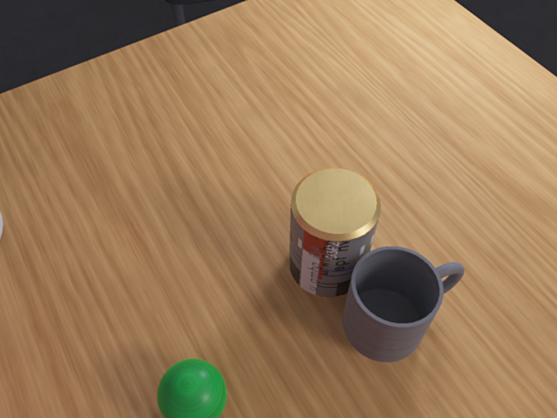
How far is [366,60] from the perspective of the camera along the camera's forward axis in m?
0.721

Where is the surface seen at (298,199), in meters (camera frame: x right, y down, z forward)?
(0.017, -0.008, 0.460)

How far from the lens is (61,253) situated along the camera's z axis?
0.557 metres

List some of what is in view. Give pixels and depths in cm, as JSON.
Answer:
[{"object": "ball", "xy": [191, 391], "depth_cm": 42.3}, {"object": "mug", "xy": [394, 298], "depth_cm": 52.5}, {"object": "can", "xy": [331, 229], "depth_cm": 44.3}]

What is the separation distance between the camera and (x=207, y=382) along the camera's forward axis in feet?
1.411

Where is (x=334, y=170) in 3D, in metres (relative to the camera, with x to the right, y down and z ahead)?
(0.048, -0.033, 0.477)

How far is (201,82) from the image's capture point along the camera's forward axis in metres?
0.700

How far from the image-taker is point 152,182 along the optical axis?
1.996 ft

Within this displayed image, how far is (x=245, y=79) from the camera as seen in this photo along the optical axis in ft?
2.305

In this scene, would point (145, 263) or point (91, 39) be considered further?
point (91, 39)

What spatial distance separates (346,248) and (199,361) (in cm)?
15.0

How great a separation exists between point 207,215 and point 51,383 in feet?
0.720

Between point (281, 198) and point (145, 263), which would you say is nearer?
point (145, 263)

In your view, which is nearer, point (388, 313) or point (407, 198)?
point (388, 313)

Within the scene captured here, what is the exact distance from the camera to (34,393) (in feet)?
1.561

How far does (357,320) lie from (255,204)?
0.186 metres

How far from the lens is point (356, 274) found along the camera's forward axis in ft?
1.535

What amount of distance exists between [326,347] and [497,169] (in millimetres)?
282
